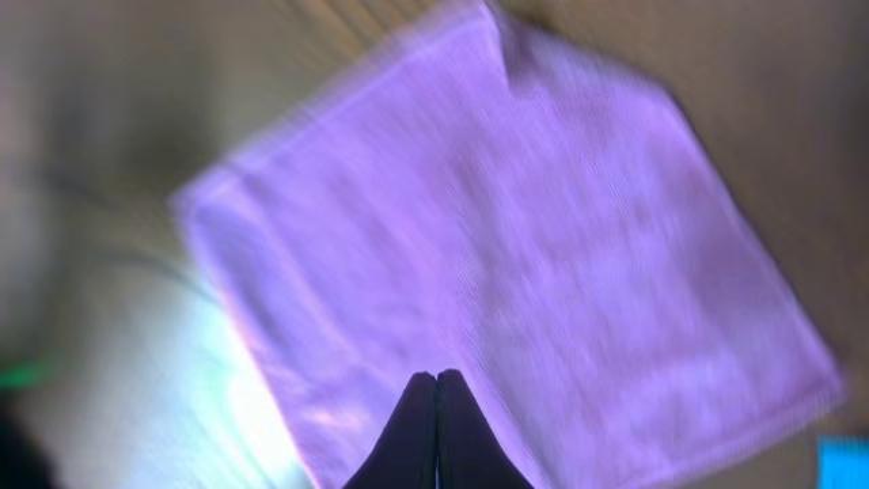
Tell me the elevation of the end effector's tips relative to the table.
about 182 mm

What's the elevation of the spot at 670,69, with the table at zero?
about 0 mm

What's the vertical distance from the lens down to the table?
about 274 mm

